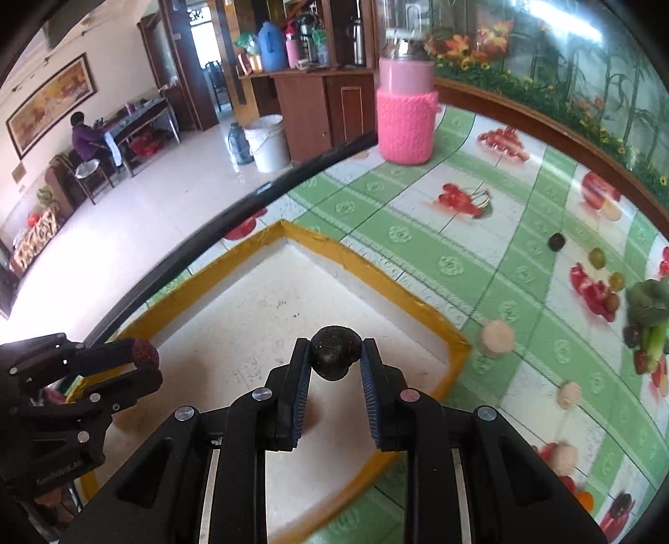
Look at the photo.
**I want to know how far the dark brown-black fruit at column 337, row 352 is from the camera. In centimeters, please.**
Looks like 11.3 cm.

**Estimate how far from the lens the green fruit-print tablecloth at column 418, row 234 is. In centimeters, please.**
Roughly 23.6 cm from the viewpoint.

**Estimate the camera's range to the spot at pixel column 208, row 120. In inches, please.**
Close to 108.9 in.

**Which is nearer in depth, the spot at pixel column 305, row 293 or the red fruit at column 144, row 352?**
The red fruit at column 144, row 352, I think.

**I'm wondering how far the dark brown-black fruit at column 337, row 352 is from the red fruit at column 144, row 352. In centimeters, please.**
Around 12.2 cm.

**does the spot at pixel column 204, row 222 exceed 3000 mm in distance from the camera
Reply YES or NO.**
NO.

